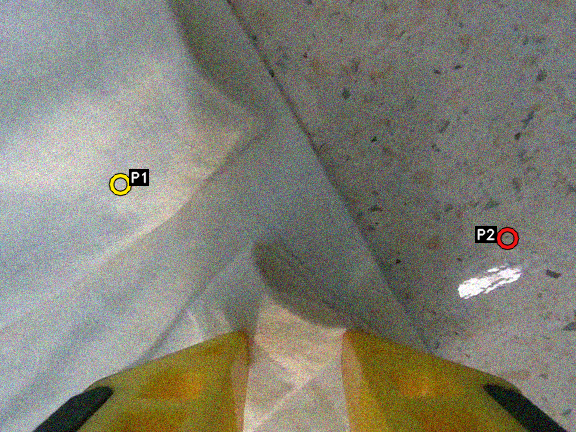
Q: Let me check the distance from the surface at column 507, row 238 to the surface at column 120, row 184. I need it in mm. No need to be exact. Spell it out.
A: One hundred one millimetres
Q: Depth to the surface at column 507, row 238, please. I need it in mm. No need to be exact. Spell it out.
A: Eighty-four millimetres
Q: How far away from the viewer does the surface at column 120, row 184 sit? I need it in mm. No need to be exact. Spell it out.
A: Ninety-six millimetres
